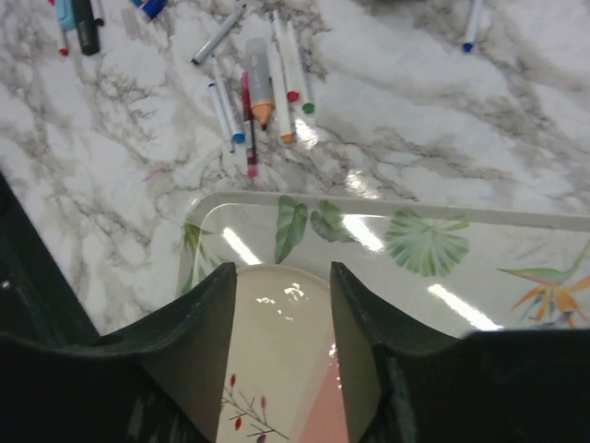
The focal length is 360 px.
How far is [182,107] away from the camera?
0.416m

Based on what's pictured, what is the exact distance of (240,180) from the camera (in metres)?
0.385

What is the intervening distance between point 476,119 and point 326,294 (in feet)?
0.685

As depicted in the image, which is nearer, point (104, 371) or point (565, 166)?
point (104, 371)

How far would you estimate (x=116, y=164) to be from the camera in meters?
0.433

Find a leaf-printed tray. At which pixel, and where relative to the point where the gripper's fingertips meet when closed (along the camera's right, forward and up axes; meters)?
(442, 240), offset (0.134, 0.168, 0.005)

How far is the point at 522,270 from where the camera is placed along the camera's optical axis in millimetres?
297

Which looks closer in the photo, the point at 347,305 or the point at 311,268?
the point at 347,305

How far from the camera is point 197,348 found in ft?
0.300

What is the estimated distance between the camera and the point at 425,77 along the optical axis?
0.343 meters

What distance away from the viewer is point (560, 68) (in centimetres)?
31.2

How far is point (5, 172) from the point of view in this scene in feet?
1.590

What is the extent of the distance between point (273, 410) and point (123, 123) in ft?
1.199

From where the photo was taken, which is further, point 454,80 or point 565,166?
point 454,80

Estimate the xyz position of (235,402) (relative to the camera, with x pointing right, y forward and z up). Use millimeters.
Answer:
(-59, 344, -171)

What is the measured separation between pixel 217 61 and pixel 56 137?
0.240 m

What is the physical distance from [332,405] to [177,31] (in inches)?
17.38

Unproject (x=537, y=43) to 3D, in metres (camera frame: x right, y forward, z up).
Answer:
(0.214, 0.319, 0.160)

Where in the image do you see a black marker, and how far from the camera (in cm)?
(86, 23), 45.5 cm
